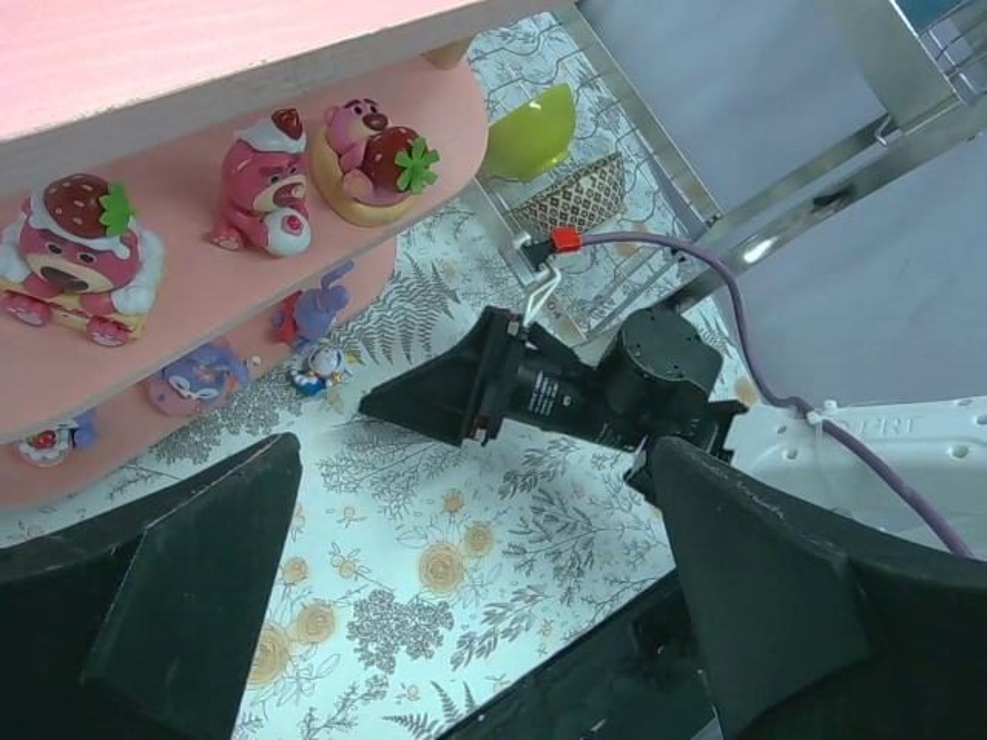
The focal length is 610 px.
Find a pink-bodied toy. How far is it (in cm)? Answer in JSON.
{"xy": [372, 165], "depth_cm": 28.8}
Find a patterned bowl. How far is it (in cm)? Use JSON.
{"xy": [583, 201], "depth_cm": 54.1}
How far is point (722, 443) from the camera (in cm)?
40.4
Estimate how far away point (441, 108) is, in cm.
37.8
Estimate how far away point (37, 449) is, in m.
0.34
